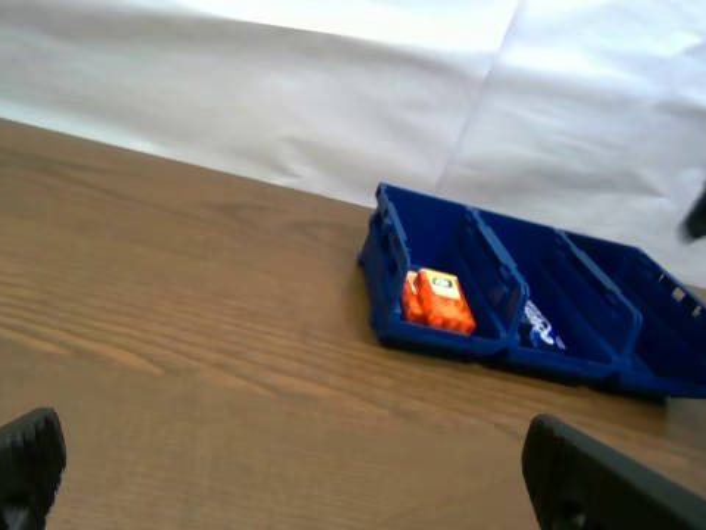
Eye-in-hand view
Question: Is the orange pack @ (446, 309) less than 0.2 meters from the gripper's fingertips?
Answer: no

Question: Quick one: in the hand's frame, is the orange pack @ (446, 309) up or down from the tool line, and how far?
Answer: down 0.127 meters

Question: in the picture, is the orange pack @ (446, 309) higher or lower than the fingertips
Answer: higher

